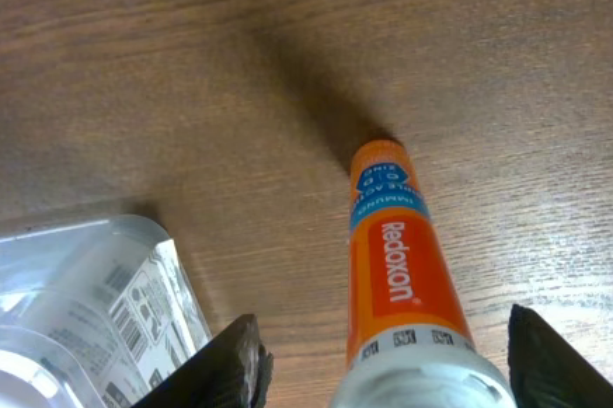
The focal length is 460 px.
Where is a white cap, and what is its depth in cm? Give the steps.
Location: (424, 384)
Edge pixels: (340, 386), (508, 386)
Apparent span = 508 - 340 = 168 px
Physical span ≈ 2.8 cm
Depth = focal length · physical span / apparent span = 460 · 2.8 / 168 = 7.7 cm
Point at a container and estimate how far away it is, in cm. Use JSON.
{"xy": [63, 323], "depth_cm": 13.7}
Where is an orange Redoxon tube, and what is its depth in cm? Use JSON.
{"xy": [406, 313], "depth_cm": 8.8}
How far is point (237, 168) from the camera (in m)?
0.20
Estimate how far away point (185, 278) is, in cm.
21.7
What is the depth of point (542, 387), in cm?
7.6
